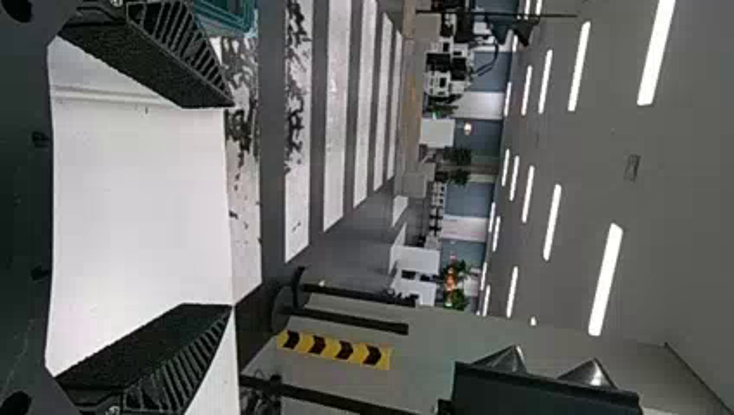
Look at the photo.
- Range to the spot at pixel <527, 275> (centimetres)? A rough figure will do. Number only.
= 743
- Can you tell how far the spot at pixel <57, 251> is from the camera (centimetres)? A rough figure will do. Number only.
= 34
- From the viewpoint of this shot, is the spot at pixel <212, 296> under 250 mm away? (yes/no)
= no
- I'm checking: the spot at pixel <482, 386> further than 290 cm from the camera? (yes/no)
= no
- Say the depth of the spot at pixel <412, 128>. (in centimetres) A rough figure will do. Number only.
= 717
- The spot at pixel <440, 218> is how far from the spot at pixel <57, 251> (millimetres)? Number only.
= 14083
